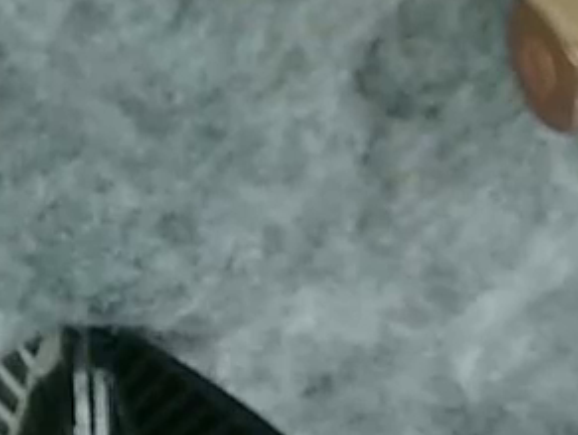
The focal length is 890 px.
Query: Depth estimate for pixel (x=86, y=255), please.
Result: 10 centimeters.
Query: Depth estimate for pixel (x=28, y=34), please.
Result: 8 centimeters.
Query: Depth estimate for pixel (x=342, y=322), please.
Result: 11 centimeters.
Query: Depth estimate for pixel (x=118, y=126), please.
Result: 9 centimeters.
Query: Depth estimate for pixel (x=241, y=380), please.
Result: 11 centimeters.
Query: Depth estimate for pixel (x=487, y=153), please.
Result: 10 centimeters.
